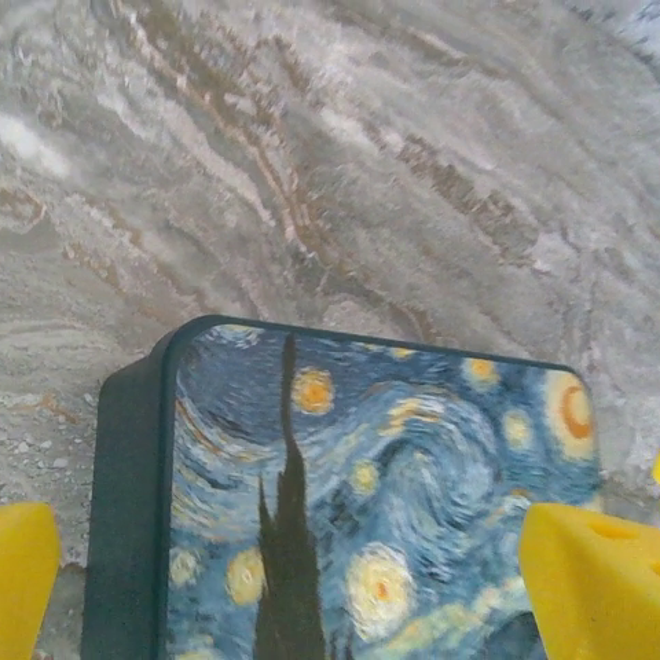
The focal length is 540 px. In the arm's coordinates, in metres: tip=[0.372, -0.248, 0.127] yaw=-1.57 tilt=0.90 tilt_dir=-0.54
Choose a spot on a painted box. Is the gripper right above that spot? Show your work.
Painted box: at (315, 494)
Where the gripper would land: (207, 524)
Gap right in the picture ≈ 0.029 m
Gap up in the picture ≈ 0.007 m
Picture right, in the arm's axes = (cos(yaw), sin(yaw)) = (cos(-1.57), sin(-1.57)) = (0.001, -1.000)
Picture up, in the arm's axes = (-sin(yaw), cos(yaw)) = (1.000, 0.001)
Move = gap right × picture right + gap up × picture up = 0.029 × (0.001, -1.000) + 0.007 × (1.000, 0.001) = (0.007, -0.029) m
Goal = tip + move = (0.372, -0.248) + (0.007, -0.029) = (0.379, -0.277) m
Length of the move = √(0.007² + (-0.029)²) = 0.030 m
Lined up (within 0.02 m)? 0.030 ≥ 0.02, so no
